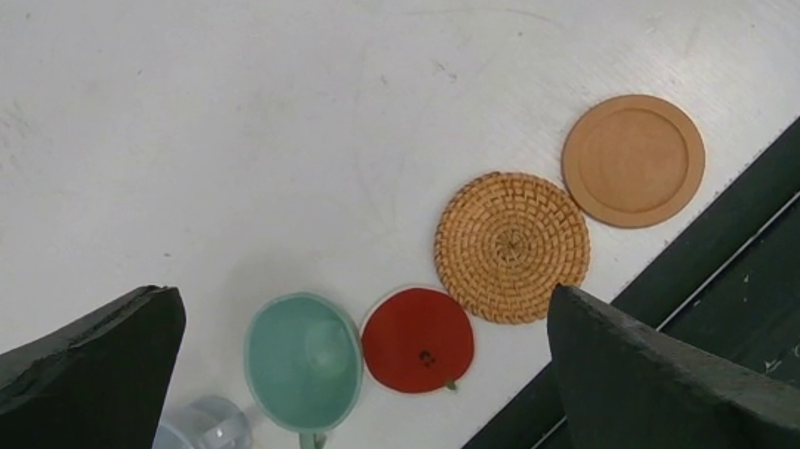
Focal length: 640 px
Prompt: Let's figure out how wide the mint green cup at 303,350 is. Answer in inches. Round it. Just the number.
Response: 4

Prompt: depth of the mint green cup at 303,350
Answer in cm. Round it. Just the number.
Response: 49

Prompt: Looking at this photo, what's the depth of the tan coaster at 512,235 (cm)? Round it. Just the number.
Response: 45

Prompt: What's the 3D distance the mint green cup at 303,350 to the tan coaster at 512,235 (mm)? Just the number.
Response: 179

